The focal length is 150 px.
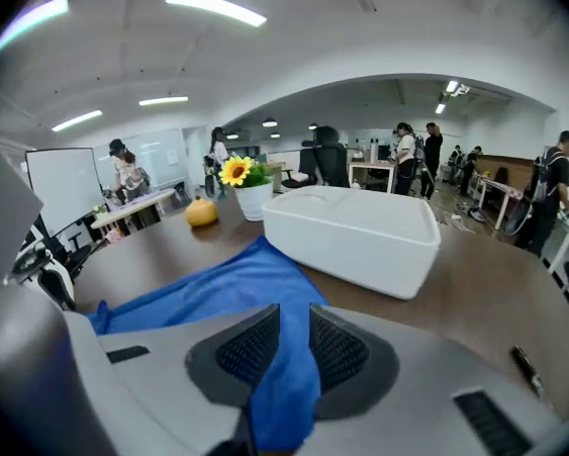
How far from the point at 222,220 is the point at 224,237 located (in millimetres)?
120

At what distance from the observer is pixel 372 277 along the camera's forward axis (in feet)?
0.54

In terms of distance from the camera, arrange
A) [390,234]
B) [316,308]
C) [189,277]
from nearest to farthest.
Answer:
[316,308] → [390,234] → [189,277]

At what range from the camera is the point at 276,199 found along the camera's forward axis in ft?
0.93

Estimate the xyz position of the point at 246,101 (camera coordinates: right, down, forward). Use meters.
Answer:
(-0.972, -3.049, 3.064)

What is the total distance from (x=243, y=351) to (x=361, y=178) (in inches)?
137.95

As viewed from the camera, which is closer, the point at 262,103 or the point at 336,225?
the point at 336,225

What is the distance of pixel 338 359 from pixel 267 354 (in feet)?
0.15

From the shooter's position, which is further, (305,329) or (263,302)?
(263,302)

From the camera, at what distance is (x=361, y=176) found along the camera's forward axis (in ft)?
9.54

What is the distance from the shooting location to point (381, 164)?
2163mm

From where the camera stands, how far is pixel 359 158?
8.065 ft

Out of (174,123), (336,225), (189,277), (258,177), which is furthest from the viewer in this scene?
(174,123)

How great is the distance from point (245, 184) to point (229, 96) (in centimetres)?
468.5

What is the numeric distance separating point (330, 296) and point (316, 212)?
0.381ft

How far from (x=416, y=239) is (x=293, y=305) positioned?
15.9cm

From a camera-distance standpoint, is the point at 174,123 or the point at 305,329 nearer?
the point at 305,329

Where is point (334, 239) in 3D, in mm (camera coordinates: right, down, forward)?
(61, 14, 182)

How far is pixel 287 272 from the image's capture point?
23.0 cm

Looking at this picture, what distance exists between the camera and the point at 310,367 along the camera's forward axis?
0.11 m

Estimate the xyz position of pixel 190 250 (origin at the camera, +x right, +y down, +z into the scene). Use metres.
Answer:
(-0.216, 0.050, 0.323)

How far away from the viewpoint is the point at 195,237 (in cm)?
38.1

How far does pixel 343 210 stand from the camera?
0.701ft
